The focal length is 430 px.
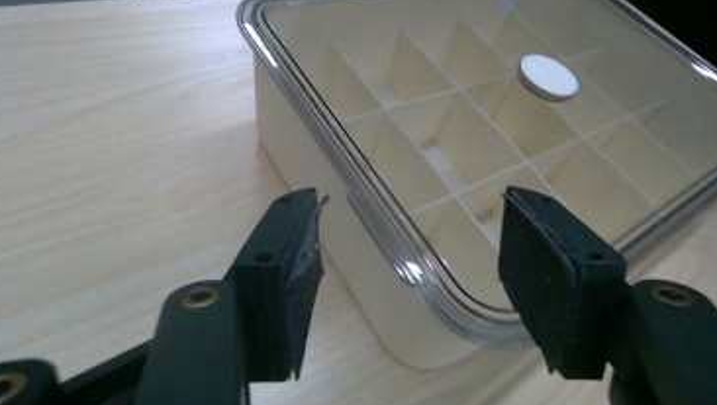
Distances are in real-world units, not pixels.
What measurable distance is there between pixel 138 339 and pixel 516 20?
343mm

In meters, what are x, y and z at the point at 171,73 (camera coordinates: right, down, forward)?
(-0.124, -0.086, 0.284)

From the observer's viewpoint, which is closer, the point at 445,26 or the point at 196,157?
the point at 196,157

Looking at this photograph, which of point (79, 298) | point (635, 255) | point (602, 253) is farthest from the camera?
point (79, 298)

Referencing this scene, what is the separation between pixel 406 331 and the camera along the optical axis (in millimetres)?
185

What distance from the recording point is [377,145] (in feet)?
0.83

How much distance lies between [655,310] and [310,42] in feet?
0.76

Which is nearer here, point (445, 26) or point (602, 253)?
point (602, 253)

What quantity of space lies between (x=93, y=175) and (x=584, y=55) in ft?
1.14

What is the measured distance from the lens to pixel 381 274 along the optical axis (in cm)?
18.4

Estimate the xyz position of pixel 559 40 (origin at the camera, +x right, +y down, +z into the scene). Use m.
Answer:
(0.165, -0.134, 0.341)

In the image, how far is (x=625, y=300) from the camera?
0.223 ft

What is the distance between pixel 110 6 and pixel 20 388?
33.3 cm

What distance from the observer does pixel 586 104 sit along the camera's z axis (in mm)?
309

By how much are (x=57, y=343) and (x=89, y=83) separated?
161mm

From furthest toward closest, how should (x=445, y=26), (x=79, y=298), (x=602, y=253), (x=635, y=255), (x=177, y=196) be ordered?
(x=445, y=26) > (x=177, y=196) > (x=79, y=298) > (x=635, y=255) > (x=602, y=253)

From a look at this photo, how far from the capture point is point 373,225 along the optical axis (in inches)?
6.03

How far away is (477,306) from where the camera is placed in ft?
0.46

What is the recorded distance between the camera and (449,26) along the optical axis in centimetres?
31.1

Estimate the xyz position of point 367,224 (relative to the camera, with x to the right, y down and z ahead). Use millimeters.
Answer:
(3, 8, 154)

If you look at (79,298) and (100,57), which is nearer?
(79,298)

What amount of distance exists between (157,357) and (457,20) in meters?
0.32

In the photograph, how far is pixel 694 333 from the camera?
2.25 inches
